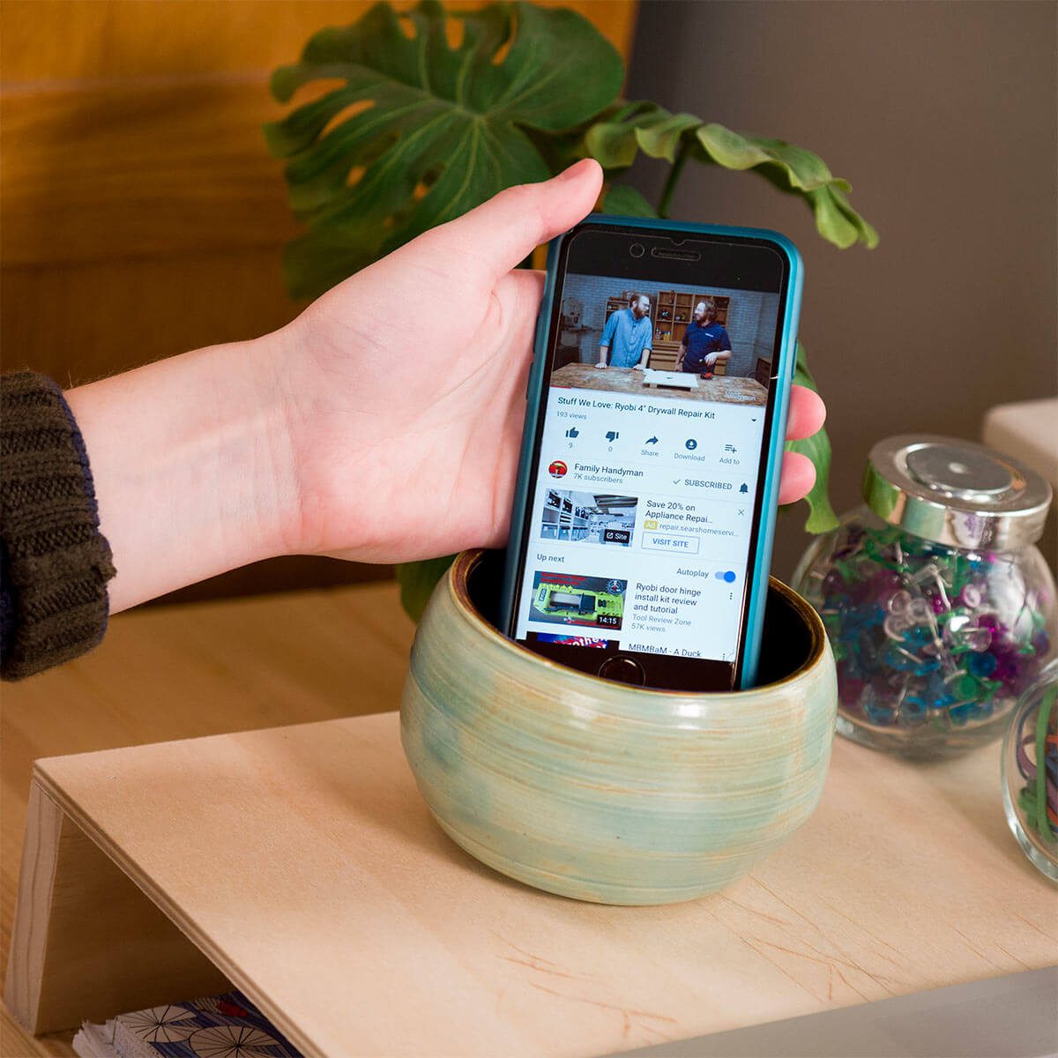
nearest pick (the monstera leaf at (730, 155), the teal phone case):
The teal phone case.
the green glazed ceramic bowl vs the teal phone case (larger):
The teal phone case.
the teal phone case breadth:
7.4 centimeters.
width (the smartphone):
7.3 centimeters.
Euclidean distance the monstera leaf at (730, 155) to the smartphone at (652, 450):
16.7 centimeters.
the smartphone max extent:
13.1 centimeters.
